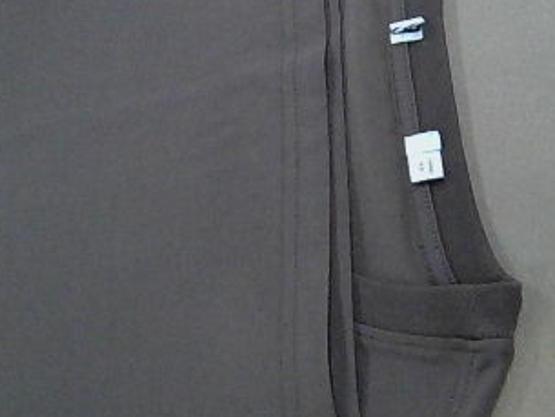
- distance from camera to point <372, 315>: 30 centimeters.
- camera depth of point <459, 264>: 29 centimeters.
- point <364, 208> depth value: 31 centimeters.
